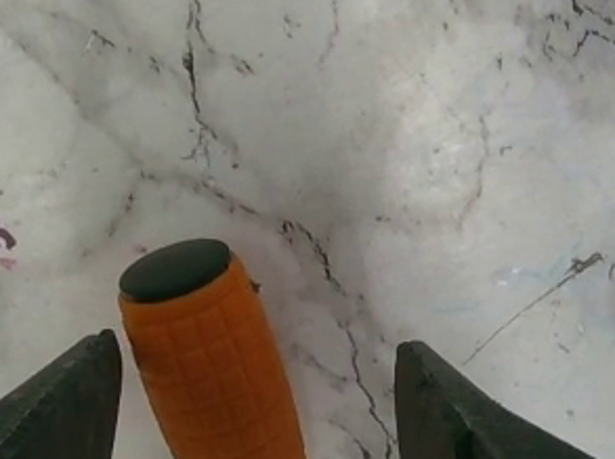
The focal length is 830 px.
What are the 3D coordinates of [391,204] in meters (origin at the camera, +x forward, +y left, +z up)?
(0.166, -0.017, 0.005)

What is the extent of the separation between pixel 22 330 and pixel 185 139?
0.053 meters

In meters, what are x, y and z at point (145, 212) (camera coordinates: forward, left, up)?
(0.162, 0.032, 0.003)

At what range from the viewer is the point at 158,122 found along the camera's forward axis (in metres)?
0.157

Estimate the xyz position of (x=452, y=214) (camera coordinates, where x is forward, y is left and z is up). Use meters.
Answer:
(0.168, -0.029, 0.003)

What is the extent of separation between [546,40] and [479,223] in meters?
0.038

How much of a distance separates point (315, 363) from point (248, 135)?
52 mm

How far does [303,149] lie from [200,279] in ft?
0.110

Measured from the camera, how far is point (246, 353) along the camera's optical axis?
151mm

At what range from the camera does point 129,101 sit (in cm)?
15.5

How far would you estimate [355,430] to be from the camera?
0.598ft

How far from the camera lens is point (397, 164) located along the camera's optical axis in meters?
0.163

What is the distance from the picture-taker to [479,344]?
0.583ft

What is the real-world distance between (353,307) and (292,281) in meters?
0.014

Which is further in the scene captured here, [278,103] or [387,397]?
[387,397]

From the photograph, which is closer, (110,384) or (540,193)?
(110,384)

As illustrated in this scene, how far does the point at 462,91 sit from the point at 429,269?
37 millimetres

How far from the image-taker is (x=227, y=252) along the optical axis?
0.510ft

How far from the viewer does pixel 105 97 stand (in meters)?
0.155

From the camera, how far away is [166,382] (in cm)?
14.9
